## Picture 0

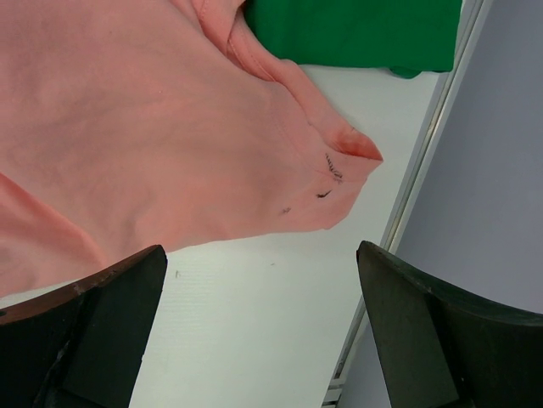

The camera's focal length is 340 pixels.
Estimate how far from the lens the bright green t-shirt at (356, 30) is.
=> 22.9 cm
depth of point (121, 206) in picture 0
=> 23.3 cm
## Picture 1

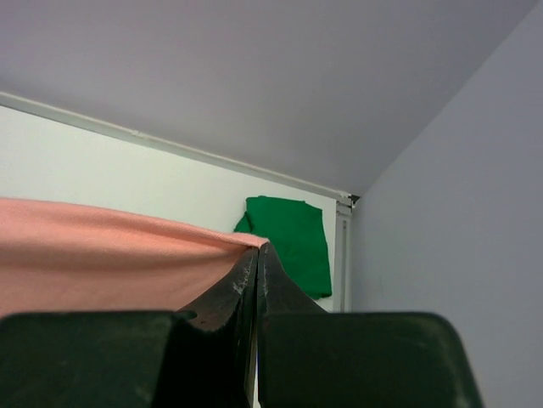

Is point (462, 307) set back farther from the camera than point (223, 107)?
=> no
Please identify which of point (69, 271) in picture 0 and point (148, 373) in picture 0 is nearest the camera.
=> point (69, 271) in picture 0
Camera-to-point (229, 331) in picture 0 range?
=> 32.4 cm
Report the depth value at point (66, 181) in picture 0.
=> 20.4 cm
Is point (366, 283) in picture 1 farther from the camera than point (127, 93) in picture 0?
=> yes
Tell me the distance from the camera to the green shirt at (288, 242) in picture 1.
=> 66.5 cm
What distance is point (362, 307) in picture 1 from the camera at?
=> 67.6 cm
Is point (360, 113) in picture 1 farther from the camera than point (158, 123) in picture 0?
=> yes
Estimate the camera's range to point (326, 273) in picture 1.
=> 67.0 cm
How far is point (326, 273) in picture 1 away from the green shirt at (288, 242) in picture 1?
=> 9.7 cm
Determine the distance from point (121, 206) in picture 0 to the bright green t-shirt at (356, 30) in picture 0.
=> 20.3 cm
